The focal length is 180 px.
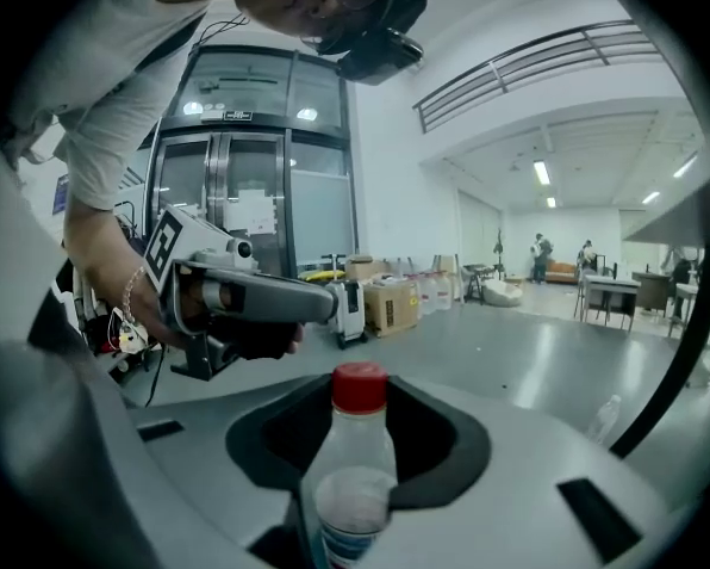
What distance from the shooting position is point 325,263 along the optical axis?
2456 mm

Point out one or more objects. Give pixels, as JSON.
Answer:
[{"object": "red cap", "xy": [360, 389]}]

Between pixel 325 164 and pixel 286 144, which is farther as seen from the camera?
pixel 325 164

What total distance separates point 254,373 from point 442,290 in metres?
2.288

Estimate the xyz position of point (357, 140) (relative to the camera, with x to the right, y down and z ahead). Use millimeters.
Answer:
(26, -2098, 2202)

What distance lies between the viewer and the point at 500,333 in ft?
4.492

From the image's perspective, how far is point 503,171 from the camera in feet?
9.473

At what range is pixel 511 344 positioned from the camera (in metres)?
1.147

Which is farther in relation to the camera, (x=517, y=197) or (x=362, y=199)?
(x=517, y=197)

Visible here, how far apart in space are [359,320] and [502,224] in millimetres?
6718

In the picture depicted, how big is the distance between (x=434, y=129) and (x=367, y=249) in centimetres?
237.5

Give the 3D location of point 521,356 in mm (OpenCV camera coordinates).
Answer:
(1207, 520, 953)

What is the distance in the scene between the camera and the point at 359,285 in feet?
4.837

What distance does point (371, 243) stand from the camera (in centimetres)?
240.2

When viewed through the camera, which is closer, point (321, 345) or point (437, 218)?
point (321, 345)

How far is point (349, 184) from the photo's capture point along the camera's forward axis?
2.486 meters

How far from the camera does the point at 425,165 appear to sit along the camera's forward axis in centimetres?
274.7

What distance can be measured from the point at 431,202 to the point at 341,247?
6.279 feet
